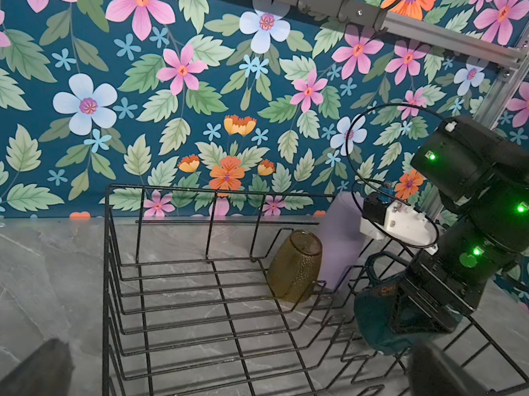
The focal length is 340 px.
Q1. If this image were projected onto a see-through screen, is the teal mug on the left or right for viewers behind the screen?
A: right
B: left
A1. B

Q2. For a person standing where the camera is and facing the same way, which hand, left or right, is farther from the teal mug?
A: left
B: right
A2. A

